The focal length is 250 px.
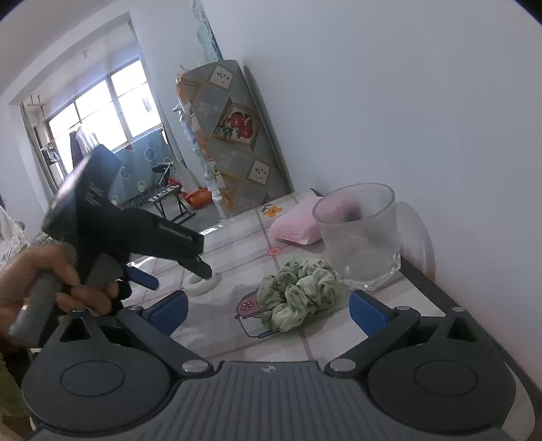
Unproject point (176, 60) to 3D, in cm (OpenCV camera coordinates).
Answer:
(-88.4, -165.0, 189.5)

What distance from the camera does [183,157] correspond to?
7.782 feet

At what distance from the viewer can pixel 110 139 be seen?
3128 mm

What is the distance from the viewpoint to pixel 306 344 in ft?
0.627

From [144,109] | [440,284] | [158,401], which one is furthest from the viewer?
[144,109]

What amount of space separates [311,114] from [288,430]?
389 millimetres

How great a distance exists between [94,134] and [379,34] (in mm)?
4223

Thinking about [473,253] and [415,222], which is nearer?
[473,253]

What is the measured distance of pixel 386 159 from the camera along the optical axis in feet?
0.718

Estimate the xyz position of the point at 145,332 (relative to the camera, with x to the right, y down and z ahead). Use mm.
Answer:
(-40, 32, 70)

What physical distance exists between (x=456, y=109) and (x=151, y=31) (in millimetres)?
2802

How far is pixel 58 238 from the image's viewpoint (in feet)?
0.487

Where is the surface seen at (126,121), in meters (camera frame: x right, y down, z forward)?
(-2.124, -1.657, 3.086)

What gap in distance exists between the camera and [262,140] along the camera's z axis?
68.0cm

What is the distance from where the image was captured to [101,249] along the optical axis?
0.592 ft

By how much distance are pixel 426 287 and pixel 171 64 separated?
8.611 ft

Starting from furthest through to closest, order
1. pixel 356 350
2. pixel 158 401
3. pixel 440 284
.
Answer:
1. pixel 440 284
2. pixel 356 350
3. pixel 158 401

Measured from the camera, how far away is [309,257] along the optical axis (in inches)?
11.64

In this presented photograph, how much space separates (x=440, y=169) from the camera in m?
0.151

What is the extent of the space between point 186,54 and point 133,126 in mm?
1773

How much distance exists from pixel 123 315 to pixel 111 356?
0.088ft

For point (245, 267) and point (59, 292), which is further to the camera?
point (245, 267)

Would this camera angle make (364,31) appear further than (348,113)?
No
